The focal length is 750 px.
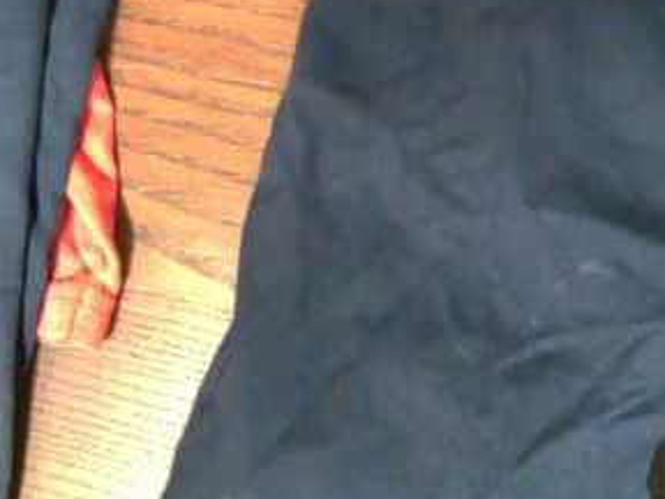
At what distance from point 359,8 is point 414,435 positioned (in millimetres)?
136

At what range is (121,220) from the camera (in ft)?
0.815

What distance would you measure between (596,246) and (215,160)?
0.121m

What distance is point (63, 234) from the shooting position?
0.243 m

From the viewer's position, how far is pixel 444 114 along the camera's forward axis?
0.757 feet

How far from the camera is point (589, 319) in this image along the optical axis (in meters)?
0.234

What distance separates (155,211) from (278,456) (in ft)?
0.297

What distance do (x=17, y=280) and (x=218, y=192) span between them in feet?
0.230

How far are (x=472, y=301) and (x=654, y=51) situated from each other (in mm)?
92

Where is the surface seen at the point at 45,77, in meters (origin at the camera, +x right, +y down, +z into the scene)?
(-0.090, -0.054, 0.228)

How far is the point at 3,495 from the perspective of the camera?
0.258m

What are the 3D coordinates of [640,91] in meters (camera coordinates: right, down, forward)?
(0.091, -0.047, 0.223)

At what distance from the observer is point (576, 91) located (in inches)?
8.87

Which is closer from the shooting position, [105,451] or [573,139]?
[573,139]

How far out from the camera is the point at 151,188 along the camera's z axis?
0.806ft

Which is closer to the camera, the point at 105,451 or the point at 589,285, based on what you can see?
the point at 589,285

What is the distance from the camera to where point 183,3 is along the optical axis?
23.6 centimetres

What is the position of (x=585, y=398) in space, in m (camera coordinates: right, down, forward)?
(0.078, 0.045, 0.237)

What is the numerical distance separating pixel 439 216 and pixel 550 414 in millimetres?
71

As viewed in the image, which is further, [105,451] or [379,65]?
[105,451]

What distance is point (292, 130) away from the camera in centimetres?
23.7
